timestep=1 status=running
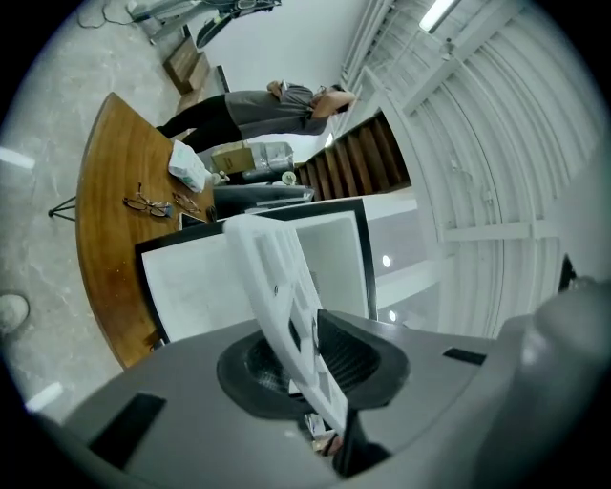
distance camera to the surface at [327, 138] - 3.38 meters
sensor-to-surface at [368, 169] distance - 2.15 meters
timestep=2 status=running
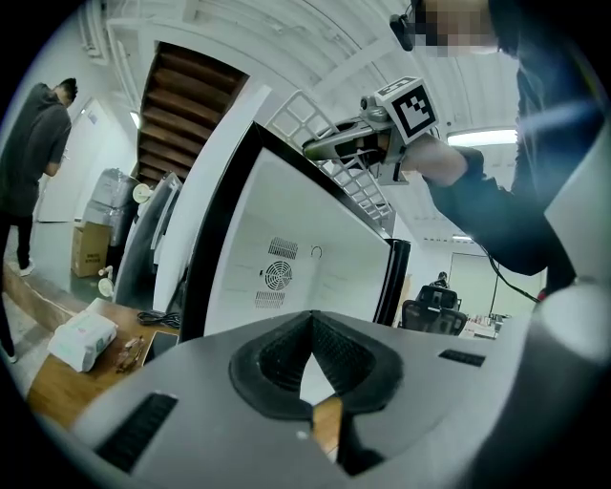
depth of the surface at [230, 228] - 0.12 meters
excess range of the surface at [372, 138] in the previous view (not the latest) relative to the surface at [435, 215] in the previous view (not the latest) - 0.64 meters
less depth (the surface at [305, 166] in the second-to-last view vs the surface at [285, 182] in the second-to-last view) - the surface at [285, 182] in the second-to-last view
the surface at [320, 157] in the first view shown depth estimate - 2.69 meters
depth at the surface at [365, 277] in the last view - 0.40 meters
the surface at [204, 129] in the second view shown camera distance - 1.40 meters
